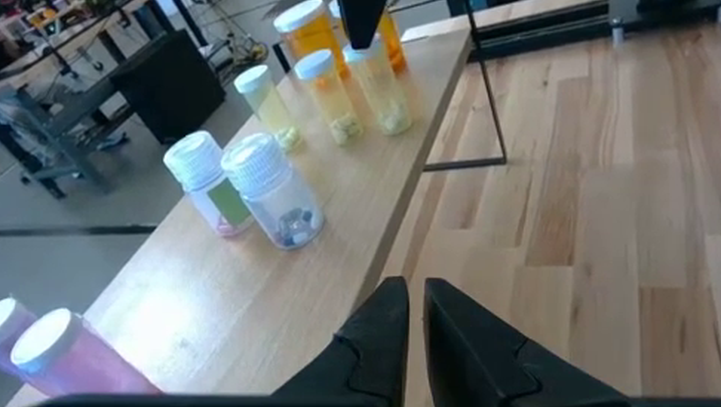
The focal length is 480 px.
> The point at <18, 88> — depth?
269.9 centimetres
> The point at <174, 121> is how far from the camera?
307.1 centimetres
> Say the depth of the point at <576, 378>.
6.1 centimetres
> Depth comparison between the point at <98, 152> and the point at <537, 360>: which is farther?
the point at <98, 152>
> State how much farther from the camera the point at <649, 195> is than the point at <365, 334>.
30.8 centimetres
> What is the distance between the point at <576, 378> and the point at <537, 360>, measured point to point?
0.6 centimetres
